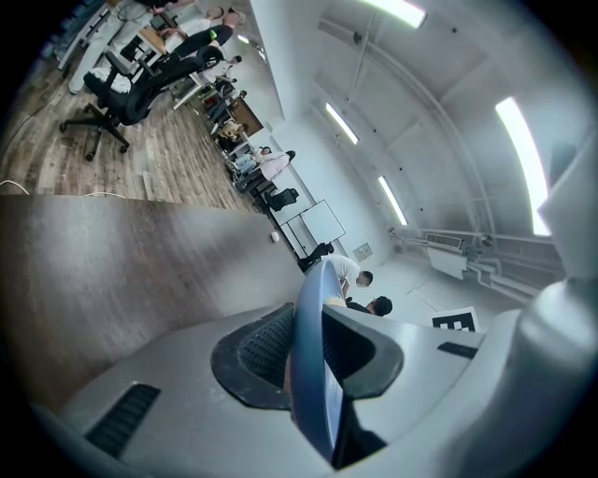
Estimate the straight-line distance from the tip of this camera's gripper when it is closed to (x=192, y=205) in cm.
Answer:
45.2

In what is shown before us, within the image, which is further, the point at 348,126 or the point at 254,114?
the point at 254,114

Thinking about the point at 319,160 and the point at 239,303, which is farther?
the point at 319,160

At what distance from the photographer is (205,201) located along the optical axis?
1.62 m

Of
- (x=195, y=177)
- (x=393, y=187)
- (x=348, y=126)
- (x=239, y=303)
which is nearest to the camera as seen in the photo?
(x=239, y=303)

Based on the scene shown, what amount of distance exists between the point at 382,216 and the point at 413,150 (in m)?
2.31

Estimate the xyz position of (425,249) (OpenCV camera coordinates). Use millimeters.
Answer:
(3067, 357, 2858)

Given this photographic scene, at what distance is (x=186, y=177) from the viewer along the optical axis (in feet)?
4.64

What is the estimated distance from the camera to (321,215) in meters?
4.00

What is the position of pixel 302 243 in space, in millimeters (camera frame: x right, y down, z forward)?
(-25, 229, 4176)

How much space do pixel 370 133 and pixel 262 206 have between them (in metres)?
3.27

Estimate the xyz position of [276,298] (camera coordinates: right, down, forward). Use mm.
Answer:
(-106, 247, 518)

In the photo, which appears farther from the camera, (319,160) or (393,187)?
(319,160)

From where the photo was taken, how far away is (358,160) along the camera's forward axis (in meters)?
3.63

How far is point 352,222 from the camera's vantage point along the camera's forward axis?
13.496 feet

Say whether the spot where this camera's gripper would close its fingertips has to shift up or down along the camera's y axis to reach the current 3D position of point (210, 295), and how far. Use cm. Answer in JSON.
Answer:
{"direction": "down", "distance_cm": 8.2}

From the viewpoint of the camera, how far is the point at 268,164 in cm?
289.2

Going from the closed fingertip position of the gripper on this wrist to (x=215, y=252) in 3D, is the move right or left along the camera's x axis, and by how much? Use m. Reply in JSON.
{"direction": "left", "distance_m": 0.259}

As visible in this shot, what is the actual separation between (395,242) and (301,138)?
4.49 m

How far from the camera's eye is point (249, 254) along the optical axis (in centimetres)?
52.7

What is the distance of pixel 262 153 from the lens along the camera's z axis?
3508 millimetres

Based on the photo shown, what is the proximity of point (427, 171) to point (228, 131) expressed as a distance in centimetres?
469.6

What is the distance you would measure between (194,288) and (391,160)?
374.9 cm

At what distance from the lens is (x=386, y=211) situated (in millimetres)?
3761

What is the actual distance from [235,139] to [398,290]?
5.63 meters

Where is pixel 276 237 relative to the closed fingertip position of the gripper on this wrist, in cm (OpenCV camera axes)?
(-18.1, -4.0, 77.8)

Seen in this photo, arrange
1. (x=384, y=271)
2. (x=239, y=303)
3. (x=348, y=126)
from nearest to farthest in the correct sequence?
(x=239, y=303) → (x=348, y=126) → (x=384, y=271)
